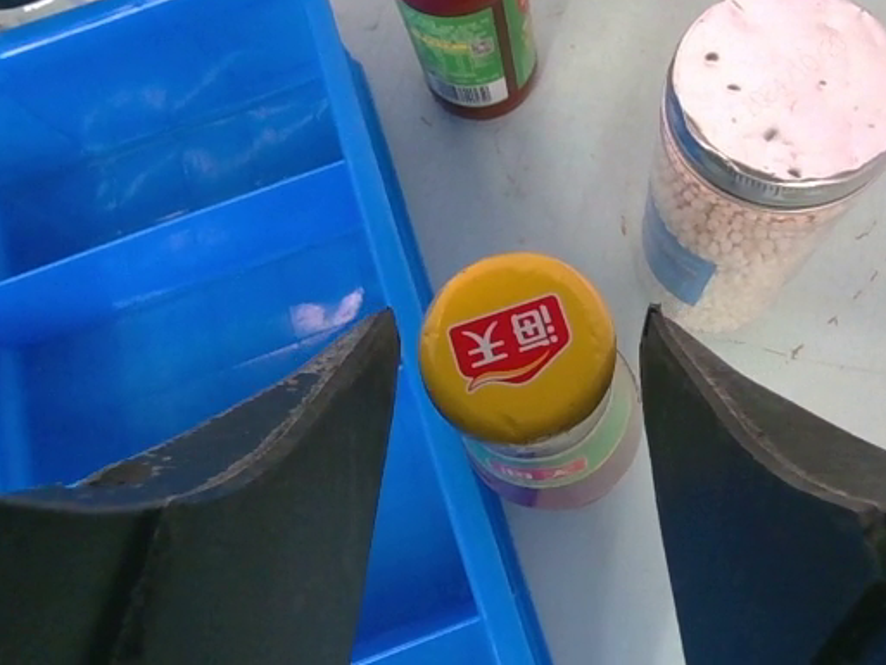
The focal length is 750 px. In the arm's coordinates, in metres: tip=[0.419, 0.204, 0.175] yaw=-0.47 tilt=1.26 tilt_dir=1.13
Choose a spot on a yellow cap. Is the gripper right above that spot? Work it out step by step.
Yellow cap: pixel (515, 353)
Where the gripper would land: (516, 334)
Error right in the picture ≈ 0.003 m
Error up in the picture ≈ -0.010 m
Picture right, in the arm's axes = (cos(yaw), sin(yaw)) = (cos(-0.47), sin(-0.47)) = (0.892, -0.453)
Picture up, in the arm's axes = (-sin(yaw), cos(yaw)) = (0.453, 0.892)
Move = error right × picture right + error up × picture up = 0.003 × (0.892, -0.453) + (-0.010) × (0.453, 0.892) = (-0.002, -0.010) m
Target = tip + move = (0.419, 0.204) + (-0.002, -0.010) = (0.417, 0.194) m
Distance to move = √((-0.002)² + (-0.010)²) = 0.010 m
Lined up (within 0.02 m)? 0.010 < 0.02, so yes
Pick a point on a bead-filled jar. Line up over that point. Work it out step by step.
Bead-filled jar: pixel (784, 104)
Where the gripper would land: (516, 334)
Error right in the picture ≈ 0.063 m
Error up in the picture ≈ 0.058 m
Picture right, in the arm's axes = (cos(yaw), sin(yaw)) = (cos(-0.47), sin(-0.47)) = (0.892, -0.453)
Picture up, in the arm's axes = (-sin(yaw), cos(yaw)) = (0.453, 0.892)
Move = error right × picture right + error up × picture up = 0.063 × (0.892, -0.453) + 0.058 × (0.453, 0.892) = (0.082, 0.023) m
Target = tip + move = (0.419, 0.204) + (0.082, 0.023) = (0.501, 0.227) m
Distance to move = √(0.082² + 0.023²) = 0.085 m
Lined up already (within 0.02 m)? 0.085 ≥ 0.02, so no
